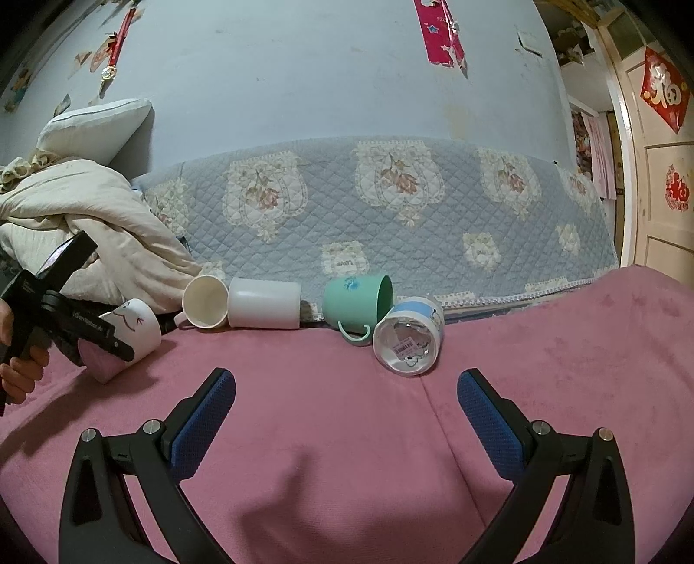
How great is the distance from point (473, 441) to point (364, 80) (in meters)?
0.764

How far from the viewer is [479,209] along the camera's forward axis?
0.515 meters

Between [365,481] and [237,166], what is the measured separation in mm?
612

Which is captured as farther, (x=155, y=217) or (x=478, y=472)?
(x=155, y=217)

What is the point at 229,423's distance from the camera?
0.201 m

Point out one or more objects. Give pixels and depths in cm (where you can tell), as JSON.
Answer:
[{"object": "blue-banded glass cup", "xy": [410, 341]}, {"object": "quilted blue wall cover", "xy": [391, 208], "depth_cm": 51.9}, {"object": "white cup", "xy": [265, 303], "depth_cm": 37.9}, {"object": "green mug", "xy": [358, 304], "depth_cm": 36.3}, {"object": "cream mug", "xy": [204, 302], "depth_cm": 37.8}]

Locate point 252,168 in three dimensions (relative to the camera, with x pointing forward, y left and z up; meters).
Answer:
(0.519, 0.207, 0.274)

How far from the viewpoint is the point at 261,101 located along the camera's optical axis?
54.2cm

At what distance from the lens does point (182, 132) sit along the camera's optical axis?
0.552 m

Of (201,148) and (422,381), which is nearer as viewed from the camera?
(422,381)

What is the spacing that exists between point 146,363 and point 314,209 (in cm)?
41.3

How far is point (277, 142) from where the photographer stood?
1.894ft

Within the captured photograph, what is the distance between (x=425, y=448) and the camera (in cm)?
18.6

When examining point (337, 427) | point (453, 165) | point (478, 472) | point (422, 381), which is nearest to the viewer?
point (478, 472)

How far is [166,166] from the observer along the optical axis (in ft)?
1.752

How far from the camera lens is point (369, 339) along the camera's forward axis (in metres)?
0.356

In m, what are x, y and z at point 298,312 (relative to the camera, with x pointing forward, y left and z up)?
(0.389, 0.070, -0.029)

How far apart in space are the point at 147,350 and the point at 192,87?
0.744m
